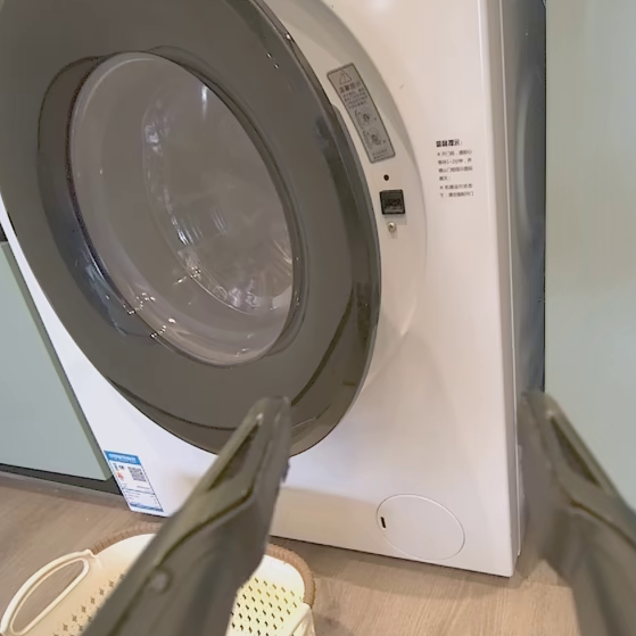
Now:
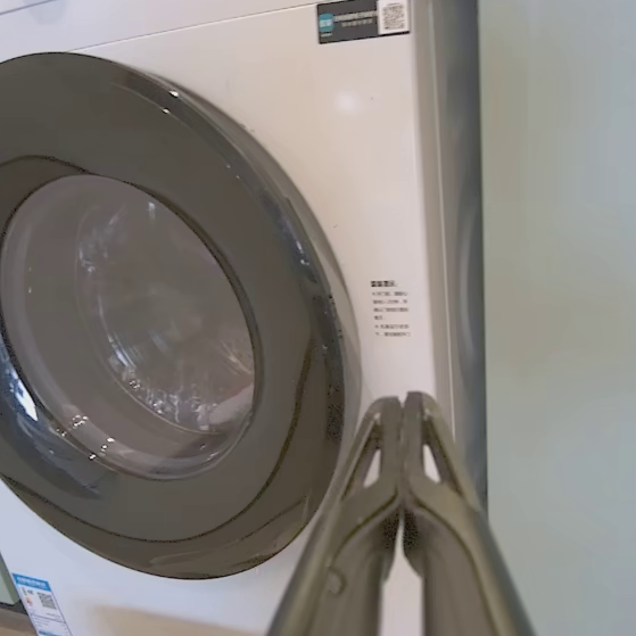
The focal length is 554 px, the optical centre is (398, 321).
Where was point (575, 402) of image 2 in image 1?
[633, 253]
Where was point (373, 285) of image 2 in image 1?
[439, 144]
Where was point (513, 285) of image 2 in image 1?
[576, 137]
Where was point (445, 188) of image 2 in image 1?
[509, 40]
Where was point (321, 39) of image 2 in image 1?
out of view
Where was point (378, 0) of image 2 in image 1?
out of view
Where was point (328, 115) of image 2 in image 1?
out of view
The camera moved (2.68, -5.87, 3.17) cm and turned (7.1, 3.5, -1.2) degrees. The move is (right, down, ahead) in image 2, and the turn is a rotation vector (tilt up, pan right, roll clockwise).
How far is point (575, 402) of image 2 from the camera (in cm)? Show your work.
Same point in image 1: (633, 253)
Lens distortion: small
Corrected for the turn = (633, 253) rotated by (-7.1, -3.5, 1.2) degrees = (593, 327)
Disparity in y = 327 − 402 = -75 px
Pixels from centre = 327 − 321 = 6 px
Depth = (focal length × move down − pixels from centre × move ahead) / disparity = (554 × (-5.87) − 6 × 3.17) / (-75) = (-3251.98 − 19.02) / (-75) = -3271 / (-75) = 43.6 cm
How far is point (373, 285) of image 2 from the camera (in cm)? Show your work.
Same point in image 1: (439, 144)
Lens distortion: small
Corrected for the turn = (439, 144) rotated by (-7.1, -3.5, 1.2) degrees = (407, 218)
Disparity in y = 218 − 285 = -67 px
Pixels from centre = 218 − 321 = -103 px
Depth = (focal length × move down − pixels from centre × move ahead) / disparity = (554 × (-5.87) − (-103) × 3.17) / (-67) = (-3251.98 − (-326.51)) / (-67) = -2925.47 / (-67) = 43.7 cm
